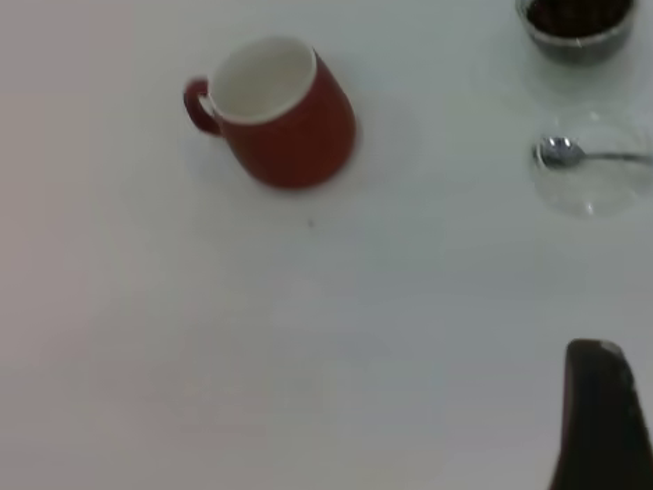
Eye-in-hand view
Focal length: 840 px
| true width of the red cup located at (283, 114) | 0.09 meters |
